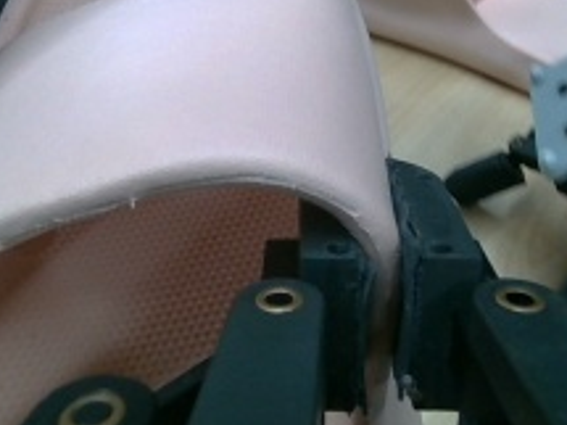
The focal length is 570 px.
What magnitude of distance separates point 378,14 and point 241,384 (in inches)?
15.17

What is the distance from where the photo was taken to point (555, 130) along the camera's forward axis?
21.4 centimetres

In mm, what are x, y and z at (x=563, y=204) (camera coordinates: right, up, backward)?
(162, 5, -325)

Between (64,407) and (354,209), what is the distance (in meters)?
0.046

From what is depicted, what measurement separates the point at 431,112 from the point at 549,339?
1.070ft

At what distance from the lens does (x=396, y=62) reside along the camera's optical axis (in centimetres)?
40.1

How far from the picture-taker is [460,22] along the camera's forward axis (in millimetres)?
371

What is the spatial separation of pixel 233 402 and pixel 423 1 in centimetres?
37.0

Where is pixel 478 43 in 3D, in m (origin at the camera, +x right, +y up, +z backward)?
(0.132, 0.114, -0.375)

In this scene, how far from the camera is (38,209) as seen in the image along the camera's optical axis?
0.261 ft

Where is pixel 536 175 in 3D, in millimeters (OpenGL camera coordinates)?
(152, 22, -337)

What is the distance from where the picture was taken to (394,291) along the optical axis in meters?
0.087

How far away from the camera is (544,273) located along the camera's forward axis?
30.2 cm

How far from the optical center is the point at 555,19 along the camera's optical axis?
1.270 feet

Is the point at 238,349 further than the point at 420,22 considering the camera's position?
No

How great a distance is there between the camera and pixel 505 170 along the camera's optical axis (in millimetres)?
293

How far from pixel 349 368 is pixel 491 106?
0.332 metres

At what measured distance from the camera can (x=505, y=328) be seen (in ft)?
0.213

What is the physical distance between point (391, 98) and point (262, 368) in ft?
1.118
